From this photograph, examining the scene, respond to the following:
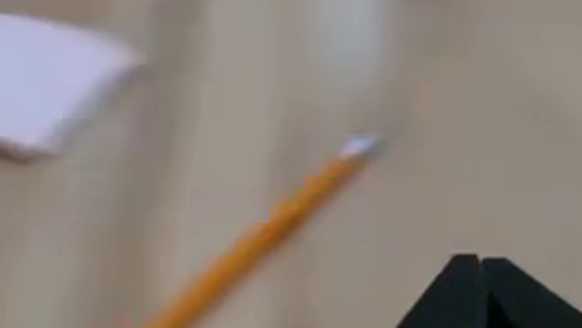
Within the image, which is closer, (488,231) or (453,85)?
(488,231)

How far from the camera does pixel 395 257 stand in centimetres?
22.7

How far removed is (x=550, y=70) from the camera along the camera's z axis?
316mm

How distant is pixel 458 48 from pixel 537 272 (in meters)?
0.145

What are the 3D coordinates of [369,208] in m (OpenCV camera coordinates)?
(0.029, 0.016, 0.246)

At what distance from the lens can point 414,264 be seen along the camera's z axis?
8.86 inches

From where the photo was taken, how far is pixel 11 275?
229mm

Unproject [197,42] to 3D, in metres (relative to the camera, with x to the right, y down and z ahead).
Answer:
(-0.042, -0.057, 0.339)

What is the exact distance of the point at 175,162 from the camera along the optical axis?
269 mm

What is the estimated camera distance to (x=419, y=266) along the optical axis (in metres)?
0.224

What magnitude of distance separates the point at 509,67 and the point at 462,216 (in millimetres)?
109

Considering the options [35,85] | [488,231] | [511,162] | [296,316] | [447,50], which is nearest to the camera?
[296,316]

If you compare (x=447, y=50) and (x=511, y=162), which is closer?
(x=511, y=162)

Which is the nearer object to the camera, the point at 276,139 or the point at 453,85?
the point at 276,139

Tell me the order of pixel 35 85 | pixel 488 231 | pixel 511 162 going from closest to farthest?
pixel 488 231 → pixel 511 162 → pixel 35 85

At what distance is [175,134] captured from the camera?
0.284 metres

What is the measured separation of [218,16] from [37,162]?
0.419 ft

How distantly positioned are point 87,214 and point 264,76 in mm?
103

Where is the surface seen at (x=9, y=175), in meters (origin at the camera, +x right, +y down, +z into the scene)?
(-0.098, 0.004, 0.267)

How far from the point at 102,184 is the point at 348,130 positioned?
0.307 ft

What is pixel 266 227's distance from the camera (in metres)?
0.236

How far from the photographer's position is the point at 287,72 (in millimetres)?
318

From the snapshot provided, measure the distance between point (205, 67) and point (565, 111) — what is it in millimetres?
161
